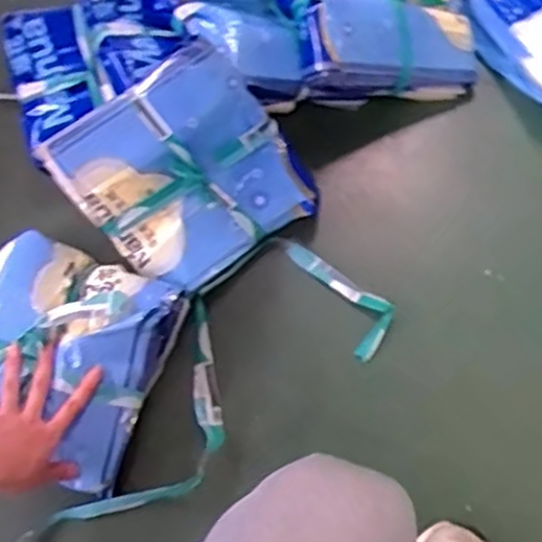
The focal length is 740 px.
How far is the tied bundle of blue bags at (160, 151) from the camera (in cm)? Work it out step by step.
Edges: (118, 95), (239, 264)
Real span ≈ 22.5 cm
Span in the image = √((239 - 118)² + (264 - 95)²) = 208 px
Depth = focal length × real span / span in the image = 740 × 22.5 / 208 = 80.0 cm
